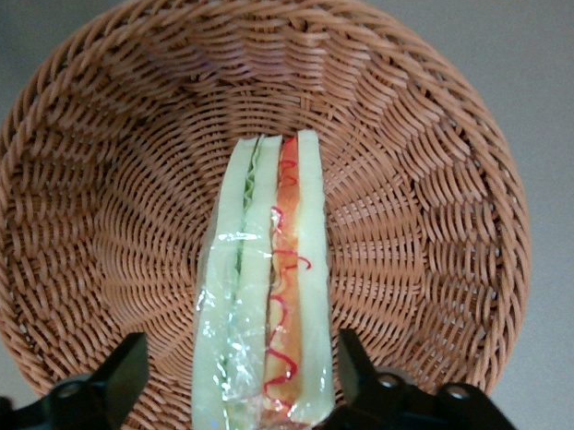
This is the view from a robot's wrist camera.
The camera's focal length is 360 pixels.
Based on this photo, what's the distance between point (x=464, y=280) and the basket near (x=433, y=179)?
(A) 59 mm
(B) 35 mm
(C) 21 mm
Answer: (A)
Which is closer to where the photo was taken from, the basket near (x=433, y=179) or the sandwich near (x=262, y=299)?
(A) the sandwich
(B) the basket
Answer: (A)
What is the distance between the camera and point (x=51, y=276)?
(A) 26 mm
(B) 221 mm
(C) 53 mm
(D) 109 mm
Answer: (B)
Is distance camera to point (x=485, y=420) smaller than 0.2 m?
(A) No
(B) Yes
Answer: (B)
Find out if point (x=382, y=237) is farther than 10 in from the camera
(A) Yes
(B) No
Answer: (B)
